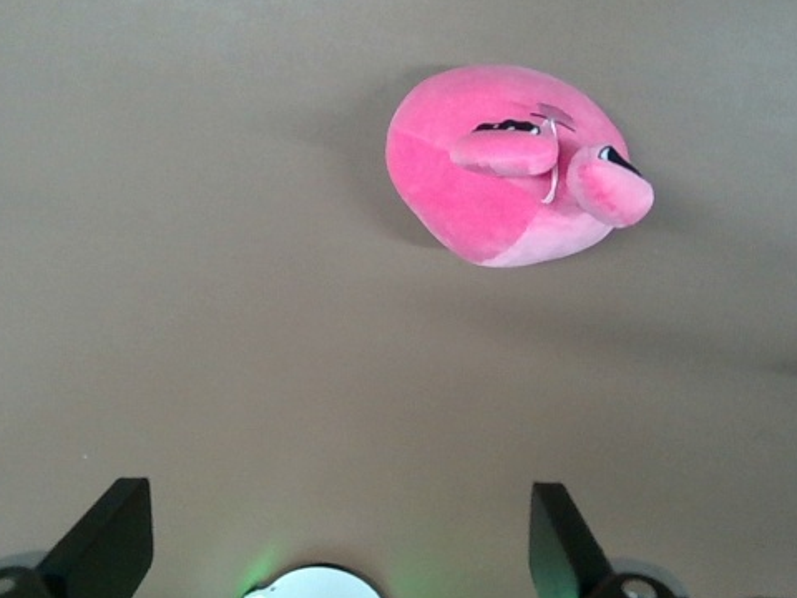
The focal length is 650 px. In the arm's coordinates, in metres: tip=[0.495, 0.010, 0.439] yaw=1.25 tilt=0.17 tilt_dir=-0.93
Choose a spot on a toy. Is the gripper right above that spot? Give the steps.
Toy: at (512, 165)
Where the gripper would land: (417, 239)
Gap right in the picture ≈ 0.064 m
Gap up in the picture ≈ 0.076 m
Picture right, in the arm's axes = (cos(yaw), sin(yaw)) = (cos(1.25), sin(1.25)) = (0.315, 0.949)
Picture up, in the arm's axes = (-sin(yaw), cos(yaw)) = (-0.949, 0.315)
Move = gap right × picture right + gap up × picture up = 0.064 × (0.315, 0.949) + 0.076 × (-0.949, 0.315) = (-0.052, 0.085) m
Goal = tip + move = (0.495, 0.010) + (-0.052, 0.085) = (0.443, 0.095) m
Length of the move = √((-0.052)² + 0.085²) = 0.100 m
Lined up (within 0.02 m)? 0.100 ≥ 0.02, so no
